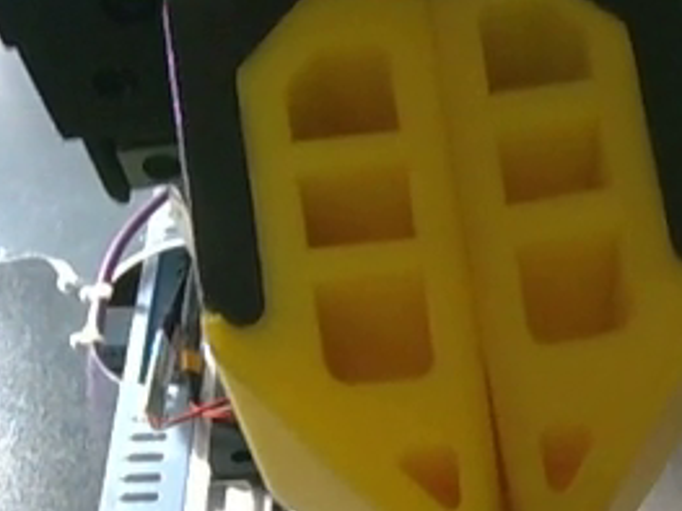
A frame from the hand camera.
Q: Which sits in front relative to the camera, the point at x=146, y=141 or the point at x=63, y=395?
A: The point at x=146, y=141.
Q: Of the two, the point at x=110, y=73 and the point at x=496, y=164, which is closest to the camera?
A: The point at x=496, y=164.
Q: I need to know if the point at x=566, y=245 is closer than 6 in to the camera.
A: Yes.
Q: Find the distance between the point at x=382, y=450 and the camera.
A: ~3.5 in.
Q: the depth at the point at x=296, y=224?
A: ~3.8 in.
